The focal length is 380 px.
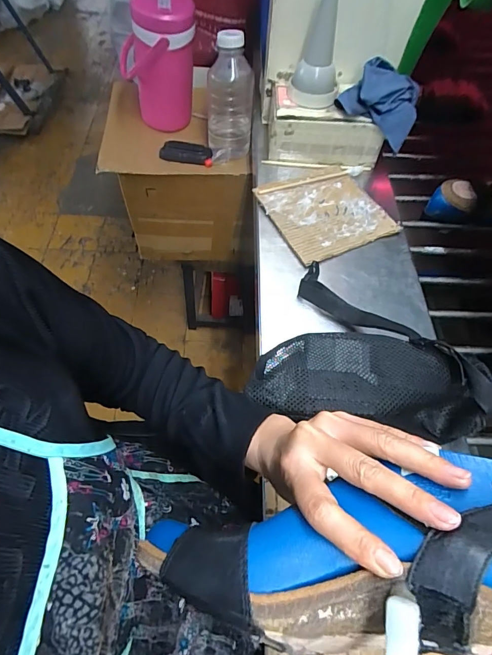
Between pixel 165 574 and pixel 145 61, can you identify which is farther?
pixel 145 61

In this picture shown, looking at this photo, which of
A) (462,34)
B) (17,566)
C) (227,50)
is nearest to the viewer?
(17,566)

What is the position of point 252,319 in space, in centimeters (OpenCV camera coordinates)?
(2.0, -3.2, 137.8)

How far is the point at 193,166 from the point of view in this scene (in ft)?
2.64

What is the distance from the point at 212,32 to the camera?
897 millimetres

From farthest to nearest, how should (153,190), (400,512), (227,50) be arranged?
1. (153,190)
2. (227,50)
3. (400,512)

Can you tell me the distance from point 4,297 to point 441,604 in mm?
262

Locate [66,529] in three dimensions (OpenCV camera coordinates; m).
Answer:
(-0.099, 0.111, 0.208)

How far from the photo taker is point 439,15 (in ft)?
2.08

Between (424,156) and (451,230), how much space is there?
0.652ft

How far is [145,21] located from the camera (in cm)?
68.2

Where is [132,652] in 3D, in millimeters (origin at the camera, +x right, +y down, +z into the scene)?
(-97, 276, 327)

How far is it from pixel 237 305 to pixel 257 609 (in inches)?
45.14

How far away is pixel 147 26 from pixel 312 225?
1.610 ft

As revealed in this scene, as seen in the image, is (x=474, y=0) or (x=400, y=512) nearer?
(x=400, y=512)

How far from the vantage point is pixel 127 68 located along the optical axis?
30.94 inches

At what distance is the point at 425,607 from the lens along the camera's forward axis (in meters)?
0.18

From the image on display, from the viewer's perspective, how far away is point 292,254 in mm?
582

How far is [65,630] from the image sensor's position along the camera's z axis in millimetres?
202

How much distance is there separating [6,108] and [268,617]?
8.528 feet

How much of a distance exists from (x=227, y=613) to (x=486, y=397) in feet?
1.03

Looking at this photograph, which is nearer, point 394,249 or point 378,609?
point 378,609

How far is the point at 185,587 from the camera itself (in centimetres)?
20.1
